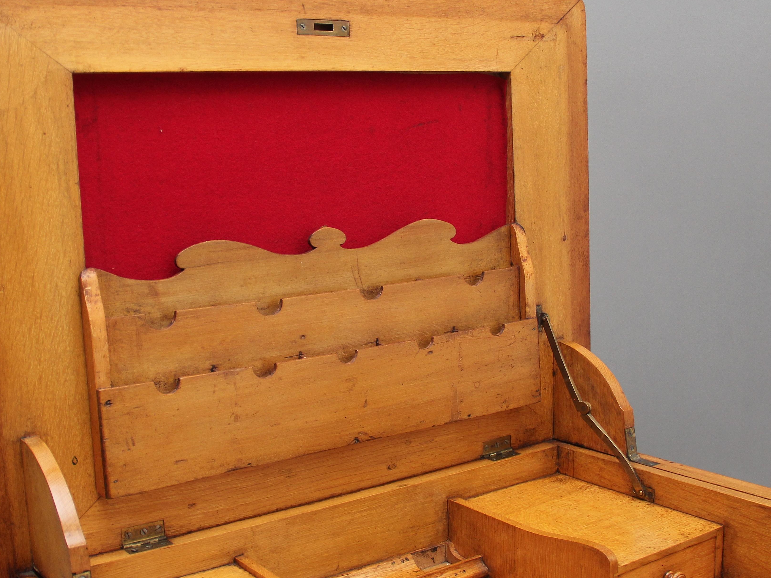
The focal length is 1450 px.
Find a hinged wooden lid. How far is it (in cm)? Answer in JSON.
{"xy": [33, 164], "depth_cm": 127.3}
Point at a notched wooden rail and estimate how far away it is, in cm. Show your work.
Position in the image: (297, 345)
Edges: (92, 392), (531, 302)
Apparent size = √((531 - 92)² + (392 - 302)²) = 448 px
Actual size ≈ 42.7 cm
Depth = focal length · actual size / apparent size = 1450 · 42.7 / 448 = 138.2 cm
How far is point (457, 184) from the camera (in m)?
1.511
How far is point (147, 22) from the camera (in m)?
1.303
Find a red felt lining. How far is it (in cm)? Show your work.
Position in the image: (283, 159)
Edges: (81, 173), (506, 144)
Apparent size = √((506 - 81)² + (173 - 144)²) = 426 px
Actual size ≈ 40.9 cm
Depth = focal length · actual size / apparent size = 1450 · 40.9 / 426 = 139.2 cm
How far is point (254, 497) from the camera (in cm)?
139.3
